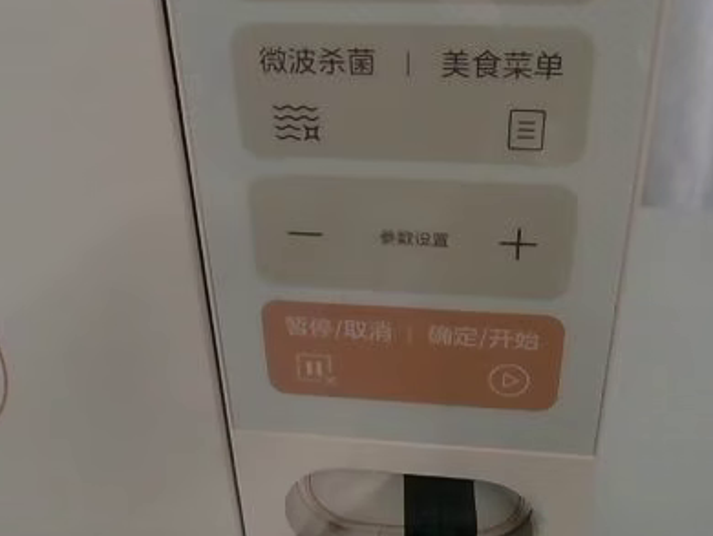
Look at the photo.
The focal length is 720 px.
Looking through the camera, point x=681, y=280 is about 33 cm away.
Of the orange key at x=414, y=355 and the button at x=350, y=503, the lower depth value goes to the orange key.
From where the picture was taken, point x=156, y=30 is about 12 cm away.
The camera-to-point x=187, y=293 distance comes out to 14 cm.
